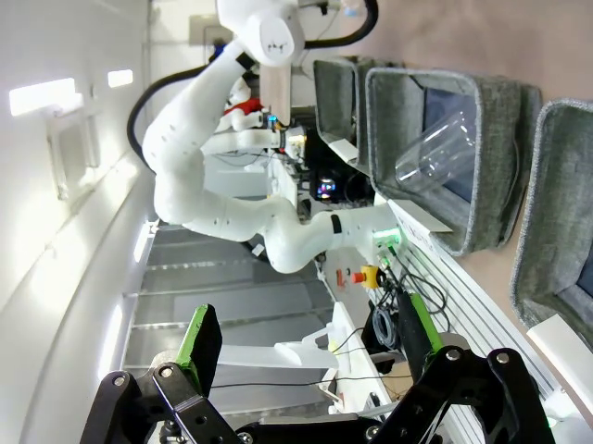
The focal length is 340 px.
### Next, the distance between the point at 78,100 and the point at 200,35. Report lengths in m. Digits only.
3.44

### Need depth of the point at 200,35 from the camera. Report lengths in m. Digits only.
5.24

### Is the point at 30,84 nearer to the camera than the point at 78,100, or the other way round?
point at 30,84

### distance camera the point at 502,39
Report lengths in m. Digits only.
0.34

